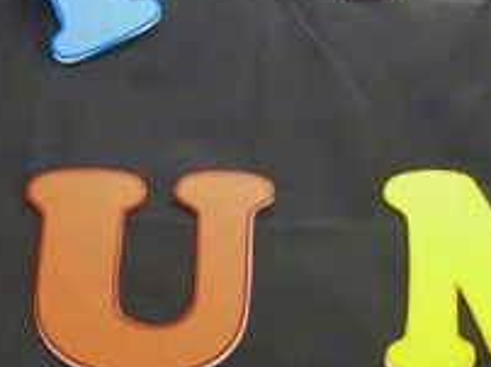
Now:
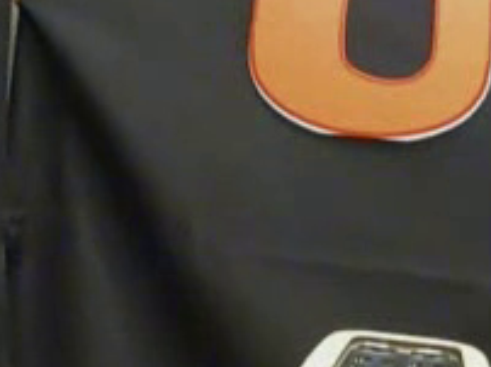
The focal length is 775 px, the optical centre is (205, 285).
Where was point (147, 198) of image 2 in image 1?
out of view
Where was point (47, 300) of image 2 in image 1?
out of view
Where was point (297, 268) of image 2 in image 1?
out of view
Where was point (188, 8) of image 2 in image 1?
out of view
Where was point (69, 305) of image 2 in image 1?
out of view
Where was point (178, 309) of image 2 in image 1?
out of view
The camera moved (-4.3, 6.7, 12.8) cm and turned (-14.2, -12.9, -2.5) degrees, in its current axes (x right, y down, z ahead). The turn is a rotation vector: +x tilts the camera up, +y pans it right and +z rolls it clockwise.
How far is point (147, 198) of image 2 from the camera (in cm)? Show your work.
Match in image 1: out of view, so can't triangulate
Estimated depth ≈ 84.6 cm
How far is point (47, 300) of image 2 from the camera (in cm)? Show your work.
Match in image 1: out of view, so can't triangulate
Estimated depth ≈ 89.7 cm
